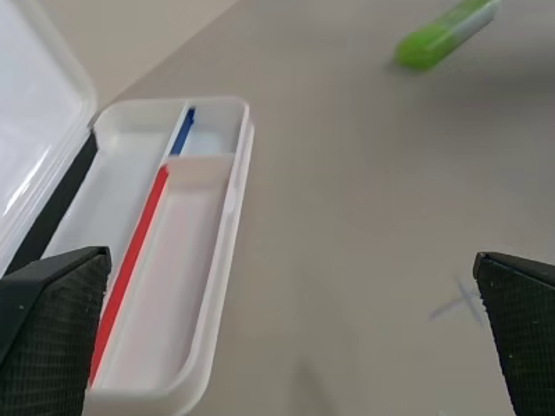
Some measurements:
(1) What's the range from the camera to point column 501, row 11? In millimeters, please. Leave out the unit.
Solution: 417
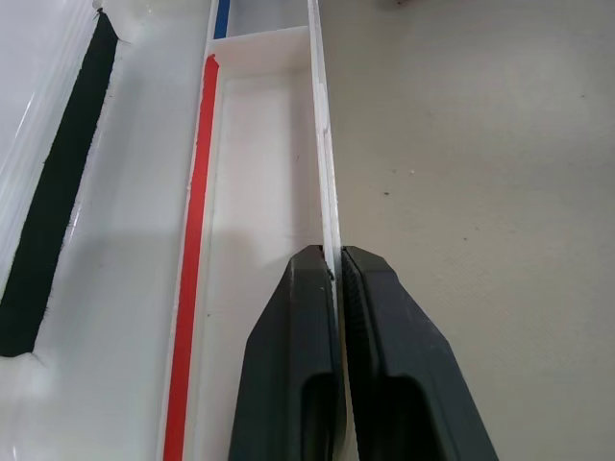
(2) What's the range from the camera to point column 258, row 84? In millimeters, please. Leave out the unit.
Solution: 140
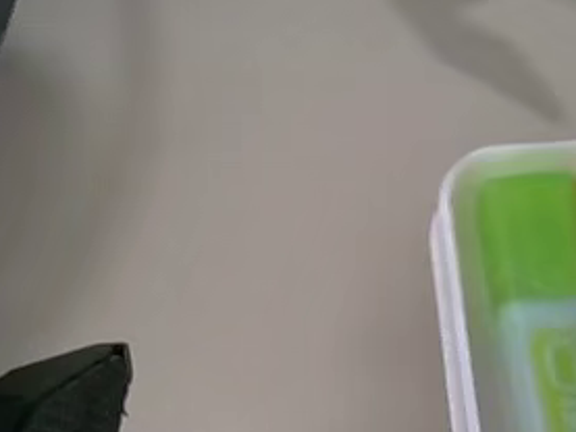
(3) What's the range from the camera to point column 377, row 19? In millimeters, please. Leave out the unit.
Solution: 243
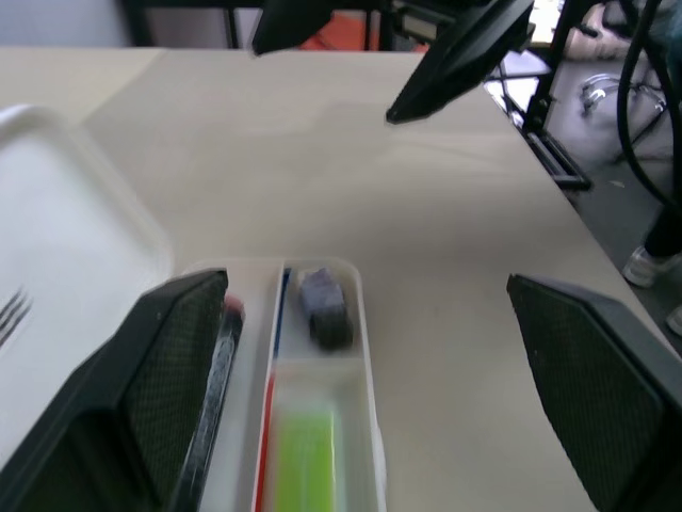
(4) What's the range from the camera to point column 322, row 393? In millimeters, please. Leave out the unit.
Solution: 159
